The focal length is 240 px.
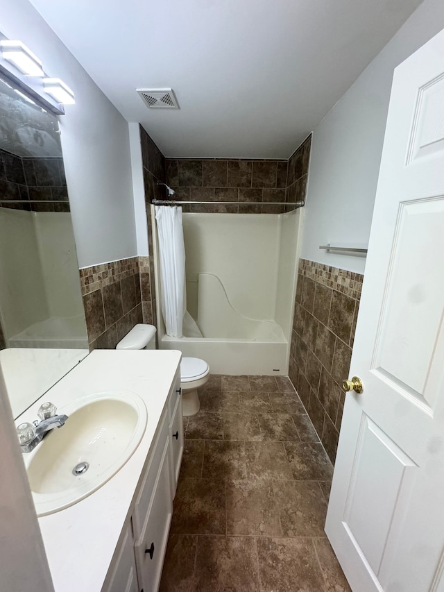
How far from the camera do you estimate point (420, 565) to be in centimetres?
70

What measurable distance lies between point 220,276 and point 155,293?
0.97 metres

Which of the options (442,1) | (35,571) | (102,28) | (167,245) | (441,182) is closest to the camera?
(35,571)

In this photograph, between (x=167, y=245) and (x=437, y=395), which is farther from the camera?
(x=167, y=245)

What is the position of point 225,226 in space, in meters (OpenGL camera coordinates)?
(0.05, 0.84, -2.94)

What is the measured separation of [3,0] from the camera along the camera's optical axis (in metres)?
0.86

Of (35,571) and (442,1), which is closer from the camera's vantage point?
(35,571)

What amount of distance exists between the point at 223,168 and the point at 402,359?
2.59 m

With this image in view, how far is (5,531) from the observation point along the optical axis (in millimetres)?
272

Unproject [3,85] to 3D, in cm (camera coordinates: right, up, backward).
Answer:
(-78, 75, -86)

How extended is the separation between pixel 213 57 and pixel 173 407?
1813mm

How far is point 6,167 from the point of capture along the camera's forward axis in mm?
875

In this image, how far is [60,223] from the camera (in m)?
1.17

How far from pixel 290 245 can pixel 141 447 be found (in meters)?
2.27

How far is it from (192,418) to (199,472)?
0.48 meters

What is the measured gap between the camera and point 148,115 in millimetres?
1789

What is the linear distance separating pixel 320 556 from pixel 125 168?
2.66 metres

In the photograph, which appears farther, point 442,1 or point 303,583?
point 303,583

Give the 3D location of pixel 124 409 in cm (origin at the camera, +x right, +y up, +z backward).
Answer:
(-41, -48, -102)

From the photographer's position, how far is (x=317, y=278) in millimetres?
1897

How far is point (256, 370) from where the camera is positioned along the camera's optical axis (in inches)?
103

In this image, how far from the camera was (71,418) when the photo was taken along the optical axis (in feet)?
3.10

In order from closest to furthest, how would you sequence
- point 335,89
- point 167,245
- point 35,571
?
point 35,571
point 335,89
point 167,245
